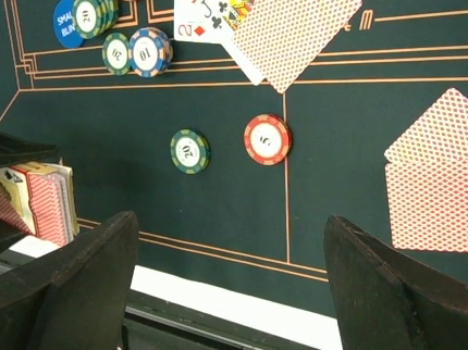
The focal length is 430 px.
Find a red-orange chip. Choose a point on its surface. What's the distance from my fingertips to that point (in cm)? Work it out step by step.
Where the fingertips would meet: at (230, 222), depth ≈ 14.9 cm
Red-orange chip: at (267, 138), depth ≈ 33.8 cm
Ahead = object depth - fingertip depth = 33.8 - 14.9 = 18.9 cm
Right of the fingertips ≈ 2.5 cm
Down from the fingertips ≈ -4.2 cm
Distance = sqrt(ahead^2 + right^2 + down^2) = sqrt(18.9^2 + 2.5^2 + (-4.2)^2) = 19.5 cm
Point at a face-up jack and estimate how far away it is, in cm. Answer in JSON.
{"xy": [214, 1], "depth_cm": 34.2}
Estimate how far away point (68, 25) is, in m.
0.43
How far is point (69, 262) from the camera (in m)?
0.09
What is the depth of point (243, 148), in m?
0.36
